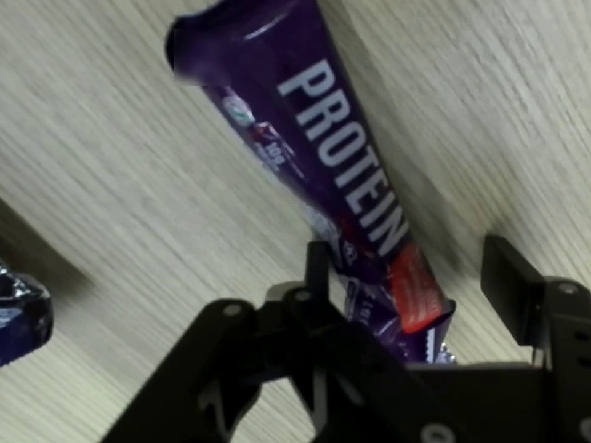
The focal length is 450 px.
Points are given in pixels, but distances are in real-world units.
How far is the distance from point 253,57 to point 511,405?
0.096m

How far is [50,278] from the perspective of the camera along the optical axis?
0.184m

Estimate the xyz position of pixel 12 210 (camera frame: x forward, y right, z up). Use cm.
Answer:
(17.2, -10.3, 0.4)

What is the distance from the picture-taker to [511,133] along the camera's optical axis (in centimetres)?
14.4

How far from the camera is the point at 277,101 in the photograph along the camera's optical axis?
0.117 meters

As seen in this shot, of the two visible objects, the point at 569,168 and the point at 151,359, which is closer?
the point at 569,168

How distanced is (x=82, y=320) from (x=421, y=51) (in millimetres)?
167

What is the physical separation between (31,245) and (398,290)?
13.8 centimetres

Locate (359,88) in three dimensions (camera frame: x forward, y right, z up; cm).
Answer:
(14.2, 2.1, 4.3)

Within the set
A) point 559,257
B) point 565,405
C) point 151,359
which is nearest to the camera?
point 565,405

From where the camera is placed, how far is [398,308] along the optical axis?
5.77 inches

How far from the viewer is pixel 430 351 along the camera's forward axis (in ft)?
0.508

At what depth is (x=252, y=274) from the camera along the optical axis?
176 millimetres

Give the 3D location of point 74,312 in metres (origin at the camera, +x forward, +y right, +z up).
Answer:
(0.191, -0.090, -0.037)

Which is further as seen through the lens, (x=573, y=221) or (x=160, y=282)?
(x=160, y=282)

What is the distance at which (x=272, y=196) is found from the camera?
6.35 inches

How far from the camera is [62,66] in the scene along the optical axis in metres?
0.147

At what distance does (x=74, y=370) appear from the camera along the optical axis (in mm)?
206

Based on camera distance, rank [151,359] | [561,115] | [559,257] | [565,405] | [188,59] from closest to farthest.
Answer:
1. [565,405]
2. [188,59]
3. [561,115]
4. [559,257]
5. [151,359]

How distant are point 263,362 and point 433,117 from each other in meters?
0.092

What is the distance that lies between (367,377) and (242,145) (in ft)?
0.314

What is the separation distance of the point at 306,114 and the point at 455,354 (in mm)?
127

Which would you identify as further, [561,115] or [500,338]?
[500,338]
